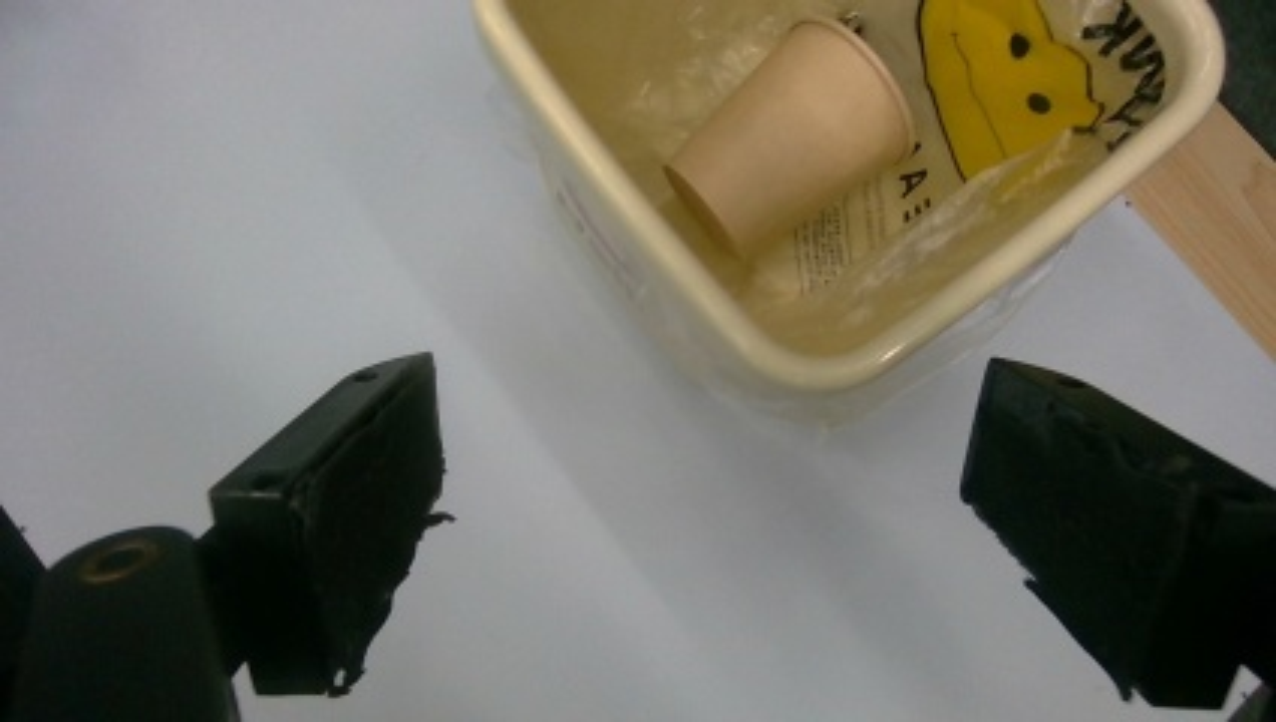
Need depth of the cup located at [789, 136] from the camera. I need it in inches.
It's 9.8 in away.
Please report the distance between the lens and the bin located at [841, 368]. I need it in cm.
15.8 cm from the camera.
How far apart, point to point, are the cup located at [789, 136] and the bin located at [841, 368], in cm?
approx 12.6 cm
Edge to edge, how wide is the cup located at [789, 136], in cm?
Roughly 5.7 cm.
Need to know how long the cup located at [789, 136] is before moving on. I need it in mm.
I make the cup located at [789, 136] about 83 mm.
